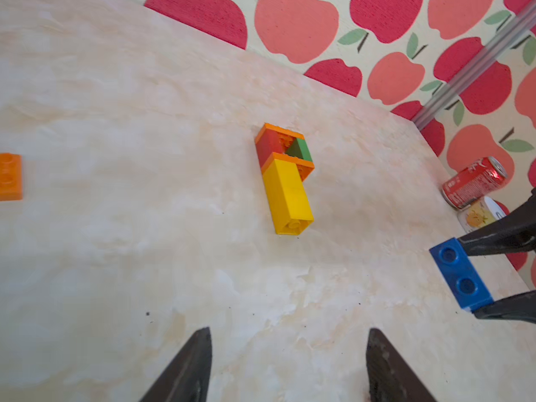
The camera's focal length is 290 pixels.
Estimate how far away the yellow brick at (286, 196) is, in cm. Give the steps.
Physical size ≈ 4.3 cm
Edge pixels: (268, 202), (305, 191)
Apparent size = √((305 − 268)² + (202 − 191)²) = 39 px
Depth = focal length × physical size ÷ apparent size = 290 × 4.3 ÷ 39 = 32.0 cm
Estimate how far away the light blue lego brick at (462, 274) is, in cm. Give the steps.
Physical size ≈ 1.5 cm
Edge pixels: (447, 283), (474, 268)
Apparent size = √((474 − 447)² + (283 − 268)²) = 31 px
Depth = focal length × physical size ÷ apparent size = 290 × 1.5 ÷ 31 = 14.0 cm
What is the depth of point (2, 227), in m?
0.189
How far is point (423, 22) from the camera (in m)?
0.659
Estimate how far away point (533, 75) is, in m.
0.715
